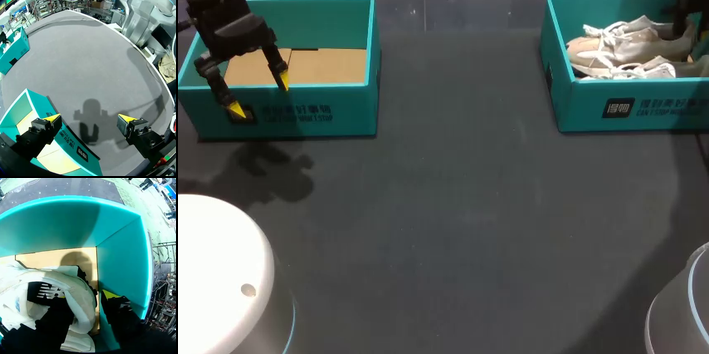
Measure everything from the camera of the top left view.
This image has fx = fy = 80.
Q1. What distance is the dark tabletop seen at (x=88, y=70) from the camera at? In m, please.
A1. About 0.350 m.

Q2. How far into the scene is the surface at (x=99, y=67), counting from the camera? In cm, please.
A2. It's roughly 35.6 cm from the lens.

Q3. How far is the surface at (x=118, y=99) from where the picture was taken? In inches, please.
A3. The surface at (x=118, y=99) sits about 12.4 in away.

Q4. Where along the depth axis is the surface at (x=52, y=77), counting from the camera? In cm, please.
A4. Maybe 33.5 cm.

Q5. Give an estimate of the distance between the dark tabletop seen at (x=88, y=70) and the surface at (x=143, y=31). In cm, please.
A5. roughly 73.3 cm

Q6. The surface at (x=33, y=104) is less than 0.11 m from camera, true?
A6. Nope

